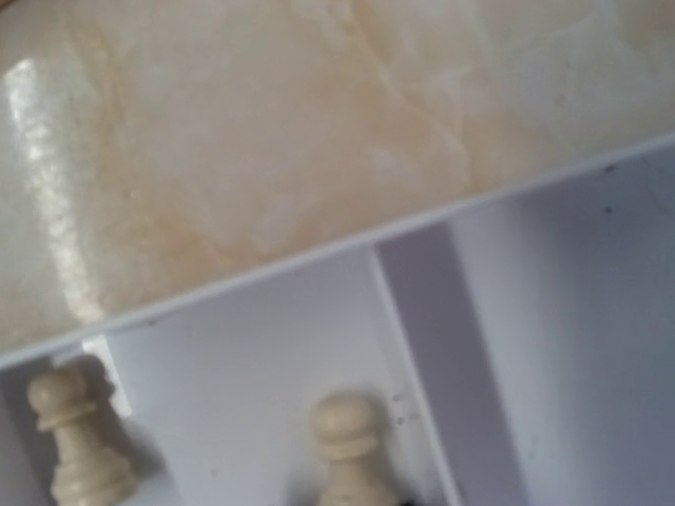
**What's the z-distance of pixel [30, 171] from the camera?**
100 mm

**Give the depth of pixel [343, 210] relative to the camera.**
103 mm

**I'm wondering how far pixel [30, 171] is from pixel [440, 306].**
87 mm

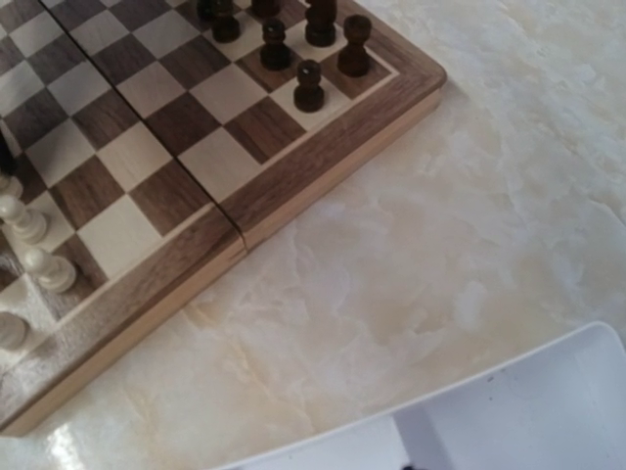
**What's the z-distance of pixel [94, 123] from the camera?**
243 mm

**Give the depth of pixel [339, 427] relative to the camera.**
210 mm

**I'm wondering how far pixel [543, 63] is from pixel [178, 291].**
263 mm

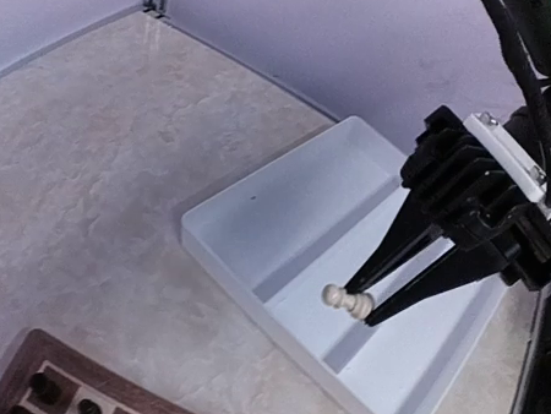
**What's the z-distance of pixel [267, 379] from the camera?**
330 mm

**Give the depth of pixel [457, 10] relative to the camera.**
453 mm

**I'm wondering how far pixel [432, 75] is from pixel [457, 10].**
96 mm

